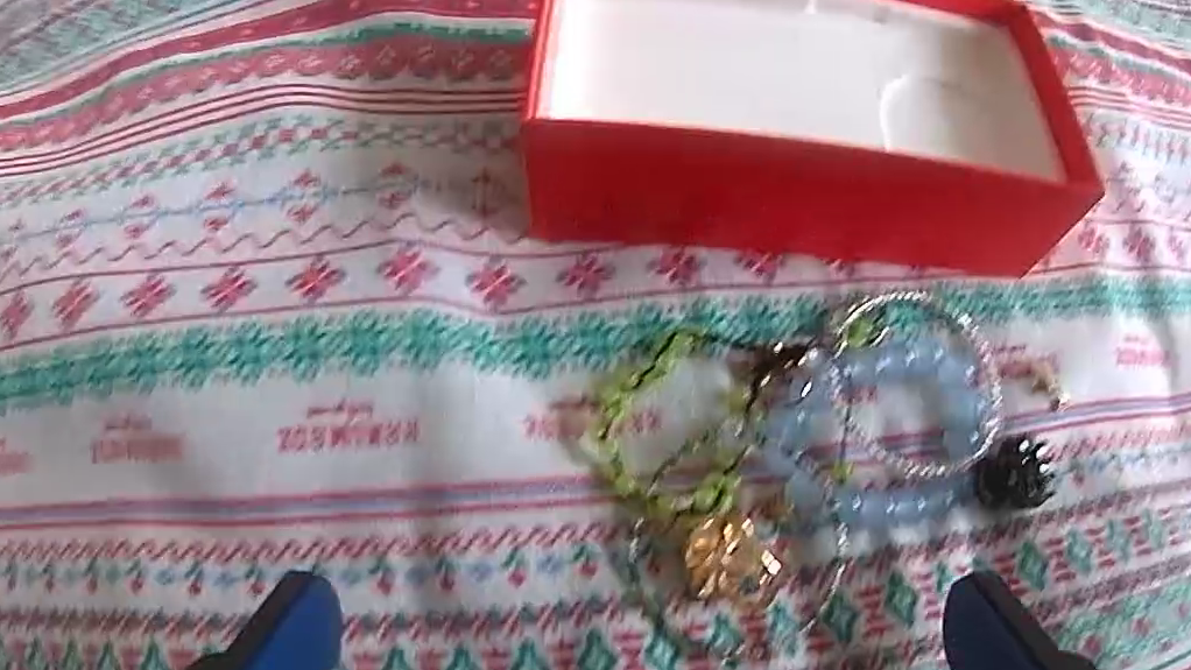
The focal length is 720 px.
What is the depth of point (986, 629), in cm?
9.4
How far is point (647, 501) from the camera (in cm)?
19.6
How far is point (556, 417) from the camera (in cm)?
20.2
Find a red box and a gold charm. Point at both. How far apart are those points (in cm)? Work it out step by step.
Red box: pixel (696, 146), depth ≈ 18.0 cm
Gold charm: pixel (727, 561), depth ≈ 19.2 cm
Offset in the image plane ≈ 11.1 cm
Depth offset = 19.2 − 18.0 = 1.2 cm
Straight-line distance = √(offset in the image plane² + depth offset²) = √(11.1² + 1.2²) = 11.2 cm
